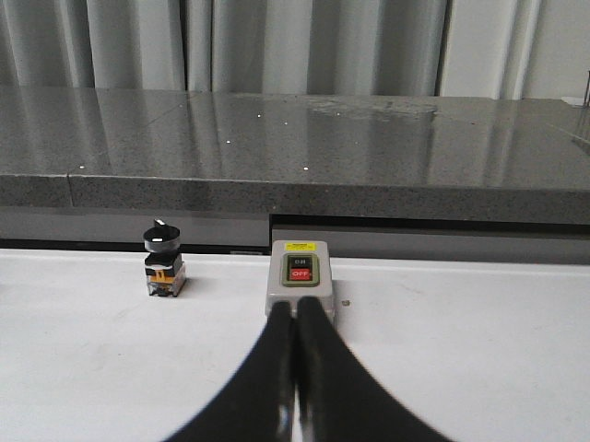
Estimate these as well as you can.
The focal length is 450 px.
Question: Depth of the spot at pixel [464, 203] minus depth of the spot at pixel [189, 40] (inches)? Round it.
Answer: My estimate is -22 inches.

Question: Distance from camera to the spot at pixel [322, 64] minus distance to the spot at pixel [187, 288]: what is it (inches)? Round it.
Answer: 25 inches farther.

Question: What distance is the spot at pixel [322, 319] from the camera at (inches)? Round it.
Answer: Looks like 4 inches.

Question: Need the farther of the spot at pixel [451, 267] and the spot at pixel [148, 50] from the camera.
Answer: The spot at pixel [148, 50] is farther.

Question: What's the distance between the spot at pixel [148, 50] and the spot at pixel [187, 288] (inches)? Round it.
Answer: approx 31 inches

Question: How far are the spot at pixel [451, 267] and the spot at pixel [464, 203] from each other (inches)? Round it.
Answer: approx 3 inches

